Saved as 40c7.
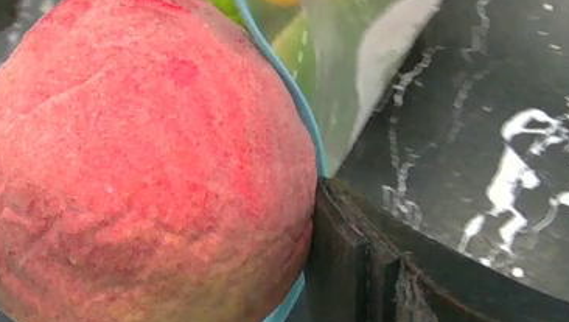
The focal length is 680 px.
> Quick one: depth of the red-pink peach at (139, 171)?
It's about 4.2 inches away.
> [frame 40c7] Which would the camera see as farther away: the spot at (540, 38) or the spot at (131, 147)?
the spot at (540, 38)
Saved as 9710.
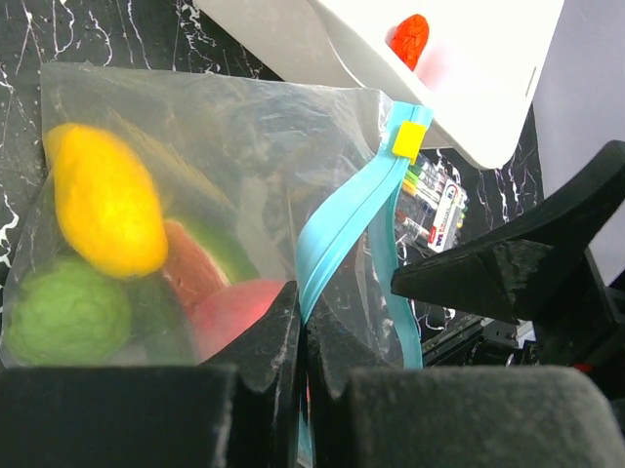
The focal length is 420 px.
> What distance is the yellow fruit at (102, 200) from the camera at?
Around 10.1 inches.
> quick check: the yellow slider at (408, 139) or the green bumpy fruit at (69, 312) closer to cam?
The yellow slider.
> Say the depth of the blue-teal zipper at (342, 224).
About 4.6 inches from the camera.
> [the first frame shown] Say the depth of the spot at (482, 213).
The camera is 13.1 inches from the spot at (482, 213).
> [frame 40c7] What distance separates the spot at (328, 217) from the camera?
The camera is 5.1 inches from the spot at (328, 217).
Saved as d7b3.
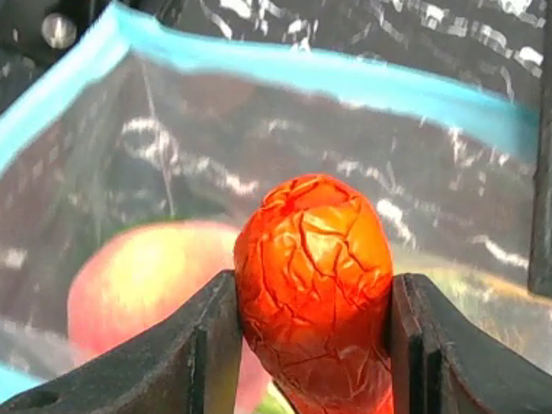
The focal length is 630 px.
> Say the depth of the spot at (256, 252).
Maybe 5.3 inches.
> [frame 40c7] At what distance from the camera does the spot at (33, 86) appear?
About 4.3 inches.
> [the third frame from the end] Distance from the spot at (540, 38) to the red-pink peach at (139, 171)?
Close to 10.0 inches.
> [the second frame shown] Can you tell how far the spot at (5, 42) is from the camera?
That's 11.1 inches.
